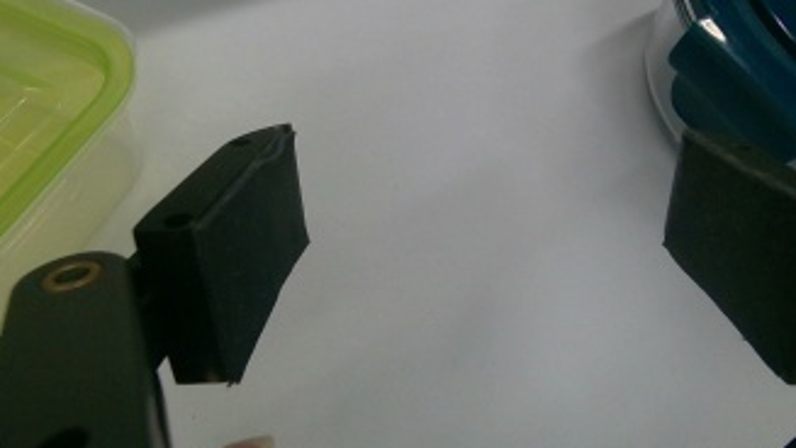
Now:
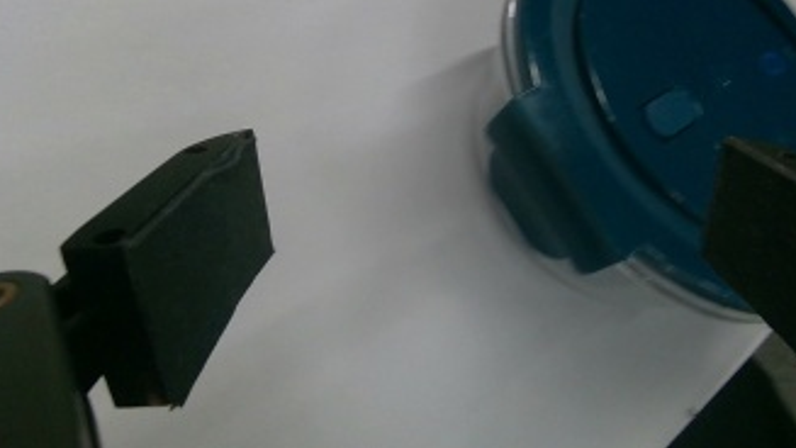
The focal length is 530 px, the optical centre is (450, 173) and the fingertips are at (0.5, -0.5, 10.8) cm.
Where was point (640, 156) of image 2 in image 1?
out of view
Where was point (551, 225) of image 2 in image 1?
[738, 129]
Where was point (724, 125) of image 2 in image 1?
out of view
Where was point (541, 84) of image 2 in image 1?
[716, 10]
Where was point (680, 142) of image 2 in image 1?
out of view
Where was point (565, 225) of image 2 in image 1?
[753, 127]
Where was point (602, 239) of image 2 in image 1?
[793, 132]
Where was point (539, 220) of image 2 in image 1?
[725, 126]
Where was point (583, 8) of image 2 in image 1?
out of view
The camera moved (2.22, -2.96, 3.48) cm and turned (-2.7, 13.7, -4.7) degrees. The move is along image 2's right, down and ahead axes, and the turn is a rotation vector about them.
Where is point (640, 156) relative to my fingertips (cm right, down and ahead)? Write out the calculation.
In image 1: out of view, so can't triangulate
Depth ≈ 14.3 cm
Right of the camera = (x − centre x) × depth ÷ focal length = (640 − 450) × 14.3 ÷ 530 = 5.1 cm
Down from the camera = (y − centre y) × depth ÷ focal length = (156 − 173) × 14.3 ÷ 530 = -0.5 cm
Offset = (right, down, depth) − fingertips = (5.1, -0.5, 14.3) − (0.5, -0.5, 10.8) = (4.6, 0.0, 3.5) cm
Is that point where the fingertips would close? no
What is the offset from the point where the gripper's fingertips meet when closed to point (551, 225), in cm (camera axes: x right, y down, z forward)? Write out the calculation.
In image 1: (738, 129)
Lens distortion: small
Corrected for the turn = (738, 129) rotated by (2.7, -13.7, 4.7) degrees = (594, 126)
Shift in y = 126 − 225 = -99 px
Pixels from centre = 126 − 173 = -47 px
Depth = (focal length × move down − pixels from centre × move ahead) ÷ shift = (530 × (-2.96) − (-47) × 3.48) ÷ (-99) = (-1568.8 − (-163.56)) ÷ (-99) = -1405.24 ÷ (-99) = 14.2 cm
Right of the camera = (x − centre x) × depth ÷ focal length = (551 − 450) × 14.2 ÷ 530 = 2.7 cm
Down from the camera = (y − centre y) × depth ÷ focal length = (225 − 173) × 14.2 ÷ 530 = 1.4 cm
Offset = (right, down, depth) − fingertips = (2.7, 1.4, 14.2) − (0.5, -0.5, 10.8) = (2.2, 1.9, 3.4) cm
Is that point where the fingertips would close? no
